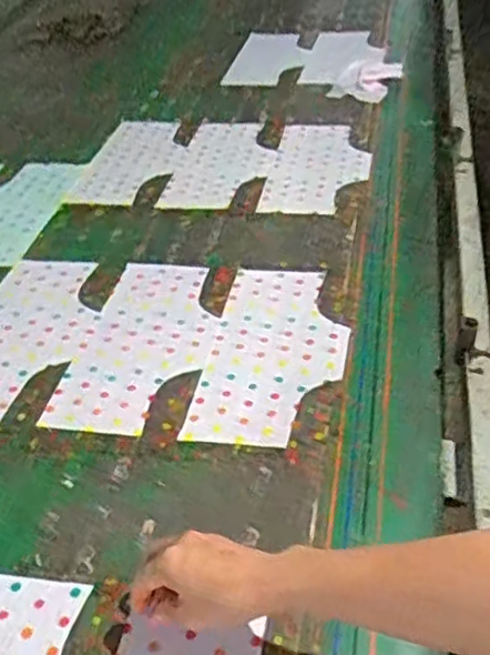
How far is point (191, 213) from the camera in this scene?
117.1 centimetres

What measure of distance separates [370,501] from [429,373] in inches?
7.67

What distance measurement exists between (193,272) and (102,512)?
0.41 metres

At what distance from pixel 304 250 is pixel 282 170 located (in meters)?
0.25

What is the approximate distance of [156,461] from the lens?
0.76 meters

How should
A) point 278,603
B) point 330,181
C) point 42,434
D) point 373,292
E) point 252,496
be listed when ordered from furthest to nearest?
point 330,181, point 373,292, point 42,434, point 252,496, point 278,603

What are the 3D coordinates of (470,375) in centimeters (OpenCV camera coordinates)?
(26.3, 5.6, 82.7)

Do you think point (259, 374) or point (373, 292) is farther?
point (373, 292)

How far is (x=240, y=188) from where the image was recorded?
1.22 metres

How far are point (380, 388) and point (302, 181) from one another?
49.6cm

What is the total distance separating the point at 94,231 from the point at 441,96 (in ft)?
2.45

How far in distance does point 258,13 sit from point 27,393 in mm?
1412

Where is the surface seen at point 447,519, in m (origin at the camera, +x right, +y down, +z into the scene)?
(0.201, 0.189, 0.696)

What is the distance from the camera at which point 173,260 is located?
42.69 inches

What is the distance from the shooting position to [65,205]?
1.22 meters

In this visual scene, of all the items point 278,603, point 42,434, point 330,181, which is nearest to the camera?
point 278,603

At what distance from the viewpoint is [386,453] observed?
0.75 meters

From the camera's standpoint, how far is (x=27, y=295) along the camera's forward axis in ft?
3.34

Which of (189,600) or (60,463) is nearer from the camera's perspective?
(189,600)

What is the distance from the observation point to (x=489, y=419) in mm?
796

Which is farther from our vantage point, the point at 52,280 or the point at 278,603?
the point at 52,280

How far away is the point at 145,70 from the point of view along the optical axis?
1549 mm

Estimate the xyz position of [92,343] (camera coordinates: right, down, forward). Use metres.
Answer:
(-0.191, 0.021, 0.926)
